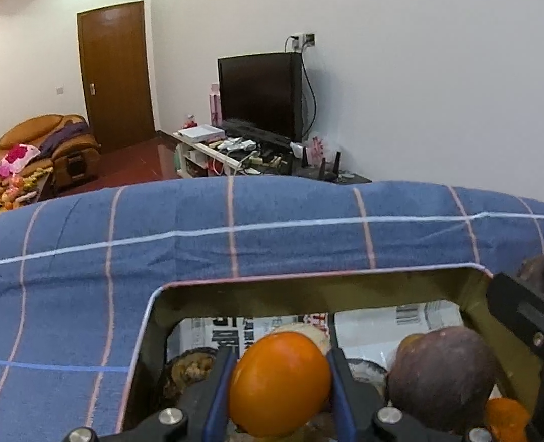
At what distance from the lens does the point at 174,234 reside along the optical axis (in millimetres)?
200

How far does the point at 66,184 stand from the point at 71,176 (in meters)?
0.090

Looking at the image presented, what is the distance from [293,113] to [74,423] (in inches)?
56.55

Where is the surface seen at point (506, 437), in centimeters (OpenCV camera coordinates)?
(9.8, 8.3, 7.5)

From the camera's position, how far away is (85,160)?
266.3 centimetres

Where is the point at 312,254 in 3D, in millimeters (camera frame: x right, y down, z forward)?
(26, 22, 197)

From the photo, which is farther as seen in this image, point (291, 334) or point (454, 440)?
point (291, 334)

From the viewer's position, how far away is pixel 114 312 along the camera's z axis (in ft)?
0.597

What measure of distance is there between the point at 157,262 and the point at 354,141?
1266mm

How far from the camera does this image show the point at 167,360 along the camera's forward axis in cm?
15.1

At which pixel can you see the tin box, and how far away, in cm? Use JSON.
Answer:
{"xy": [465, 288], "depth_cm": 17.0}

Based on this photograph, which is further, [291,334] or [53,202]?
[53,202]

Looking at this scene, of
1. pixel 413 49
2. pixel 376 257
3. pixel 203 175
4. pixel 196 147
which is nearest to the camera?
pixel 376 257

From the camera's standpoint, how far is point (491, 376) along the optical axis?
0.088m

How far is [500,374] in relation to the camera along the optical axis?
0.132 metres

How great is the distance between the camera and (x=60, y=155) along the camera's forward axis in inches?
97.50

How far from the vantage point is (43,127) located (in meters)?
2.740

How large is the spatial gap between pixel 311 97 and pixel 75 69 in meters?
3.391
